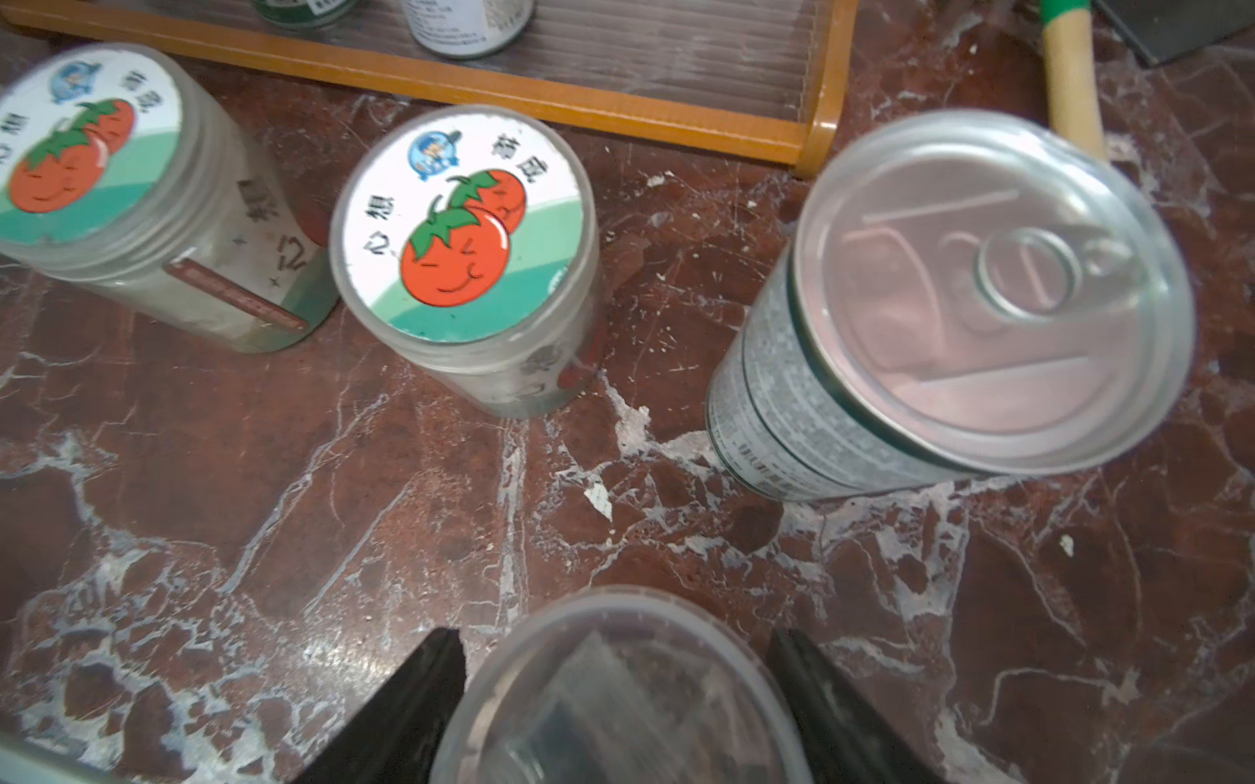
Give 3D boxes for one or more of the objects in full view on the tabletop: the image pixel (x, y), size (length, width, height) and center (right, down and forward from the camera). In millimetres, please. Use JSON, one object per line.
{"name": "silver tin can", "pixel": [959, 293], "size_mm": [76, 74, 120], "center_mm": [73, -4, 149]}

